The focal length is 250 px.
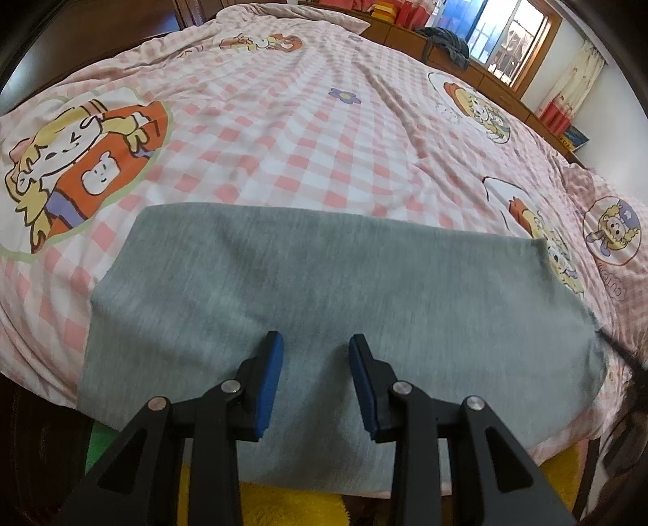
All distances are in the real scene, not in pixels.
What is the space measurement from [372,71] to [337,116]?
0.39 meters

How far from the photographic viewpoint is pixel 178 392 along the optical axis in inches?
3.64

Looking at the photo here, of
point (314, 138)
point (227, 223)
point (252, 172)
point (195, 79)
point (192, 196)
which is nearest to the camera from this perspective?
point (227, 223)

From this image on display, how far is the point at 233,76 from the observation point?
10.96 inches

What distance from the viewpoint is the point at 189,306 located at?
0.11 meters

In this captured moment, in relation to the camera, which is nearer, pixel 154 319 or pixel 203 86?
pixel 154 319

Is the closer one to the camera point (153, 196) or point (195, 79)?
point (153, 196)

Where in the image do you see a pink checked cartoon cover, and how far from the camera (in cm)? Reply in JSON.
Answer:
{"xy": [283, 134], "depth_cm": 20.8}

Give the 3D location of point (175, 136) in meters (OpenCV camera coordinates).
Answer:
(-0.129, -0.132, 0.179)

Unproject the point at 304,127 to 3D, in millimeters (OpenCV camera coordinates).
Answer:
(-9, -156, 225)

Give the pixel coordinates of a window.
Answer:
(510,36)

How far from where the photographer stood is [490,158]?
0.37 m

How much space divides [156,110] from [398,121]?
35.2 cm

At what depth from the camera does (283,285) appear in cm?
12.4

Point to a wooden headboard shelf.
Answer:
[495,90]

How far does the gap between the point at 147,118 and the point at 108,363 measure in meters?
0.24

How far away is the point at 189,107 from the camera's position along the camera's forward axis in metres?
0.21

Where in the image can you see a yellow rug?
[283, 502]

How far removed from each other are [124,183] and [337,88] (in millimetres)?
372

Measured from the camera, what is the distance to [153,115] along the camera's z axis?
186 millimetres

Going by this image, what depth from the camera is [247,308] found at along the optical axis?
11.5cm
